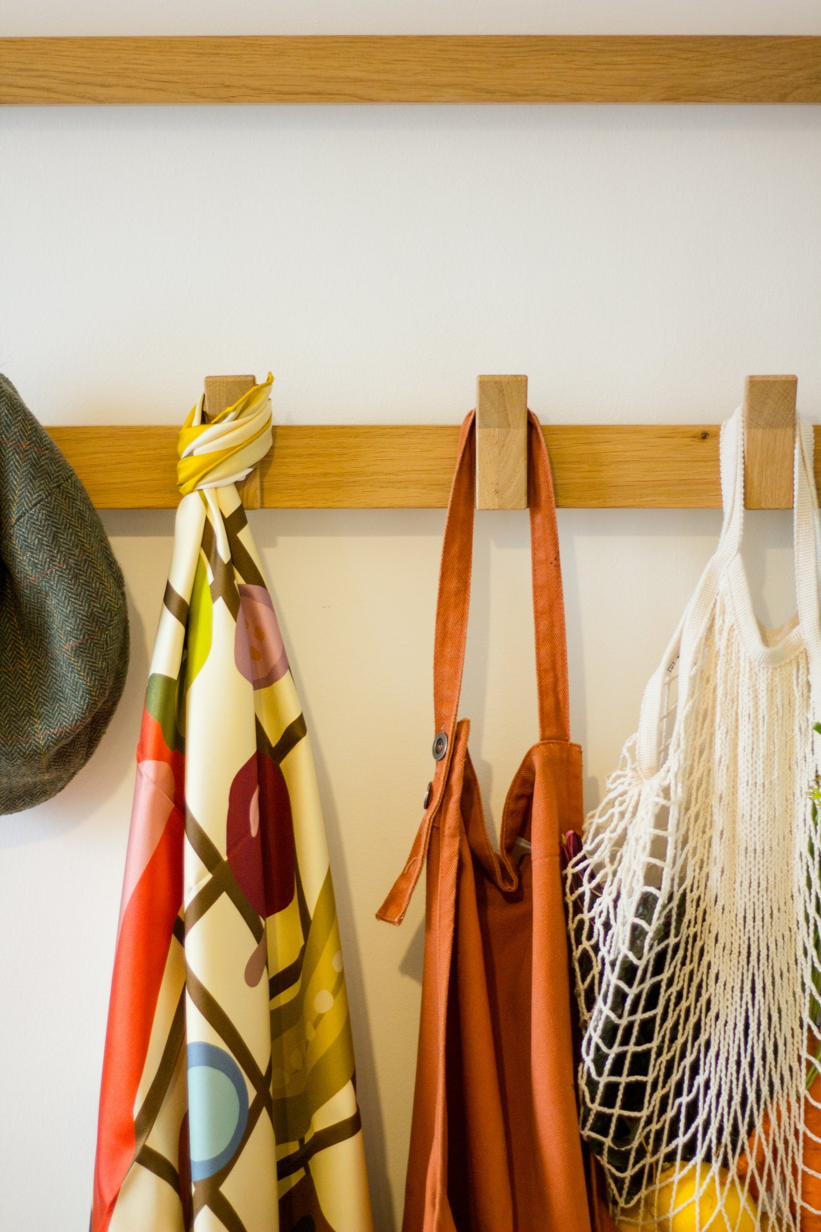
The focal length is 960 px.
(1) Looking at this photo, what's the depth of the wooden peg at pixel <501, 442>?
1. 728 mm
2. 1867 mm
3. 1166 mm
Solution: 1
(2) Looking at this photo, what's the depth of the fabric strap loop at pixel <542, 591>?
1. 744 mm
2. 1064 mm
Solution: 1
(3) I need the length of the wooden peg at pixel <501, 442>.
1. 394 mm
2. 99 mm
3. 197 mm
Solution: 2
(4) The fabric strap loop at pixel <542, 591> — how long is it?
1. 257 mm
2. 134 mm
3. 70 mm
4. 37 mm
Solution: 1
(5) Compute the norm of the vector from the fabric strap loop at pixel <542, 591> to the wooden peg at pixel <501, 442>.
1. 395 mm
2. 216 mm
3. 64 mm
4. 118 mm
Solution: 4
